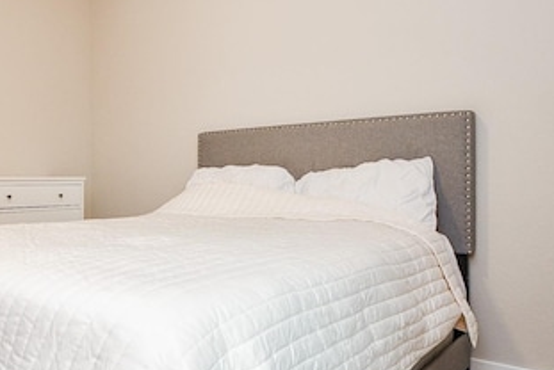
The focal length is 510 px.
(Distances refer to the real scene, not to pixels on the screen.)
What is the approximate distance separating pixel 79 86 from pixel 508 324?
300cm

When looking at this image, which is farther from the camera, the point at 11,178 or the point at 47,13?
the point at 47,13

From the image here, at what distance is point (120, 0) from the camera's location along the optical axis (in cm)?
350

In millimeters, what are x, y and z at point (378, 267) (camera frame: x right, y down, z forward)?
(254, 220, 1459)

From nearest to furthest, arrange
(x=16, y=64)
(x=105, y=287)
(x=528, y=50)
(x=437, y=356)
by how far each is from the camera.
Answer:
(x=105, y=287) → (x=437, y=356) → (x=528, y=50) → (x=16, y=64)

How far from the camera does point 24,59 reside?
317 cm

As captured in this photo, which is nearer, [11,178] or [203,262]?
[203,262]

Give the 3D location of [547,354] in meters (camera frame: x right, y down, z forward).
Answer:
(1.02, 0.66, 2.29)

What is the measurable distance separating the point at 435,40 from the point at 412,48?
4.0 inches

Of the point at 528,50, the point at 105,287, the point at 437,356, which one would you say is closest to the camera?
the point at 105,287

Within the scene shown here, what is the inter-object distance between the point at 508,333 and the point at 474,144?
79 cm

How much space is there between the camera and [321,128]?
2.65 metres

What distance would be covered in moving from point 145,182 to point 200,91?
76 cm

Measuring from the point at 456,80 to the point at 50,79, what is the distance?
8.40 feet

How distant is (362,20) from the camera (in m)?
2.62

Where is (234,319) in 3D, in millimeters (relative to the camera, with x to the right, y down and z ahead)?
(-78, 227, 870)

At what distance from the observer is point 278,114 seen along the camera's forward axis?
286 centimetres

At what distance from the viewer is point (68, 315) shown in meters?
0.82

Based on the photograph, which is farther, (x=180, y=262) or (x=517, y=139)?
(x=517, y=139)

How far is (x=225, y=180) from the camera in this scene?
262 centimetres

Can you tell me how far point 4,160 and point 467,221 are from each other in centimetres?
267

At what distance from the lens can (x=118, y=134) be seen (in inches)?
139

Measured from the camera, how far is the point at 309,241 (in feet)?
5.07
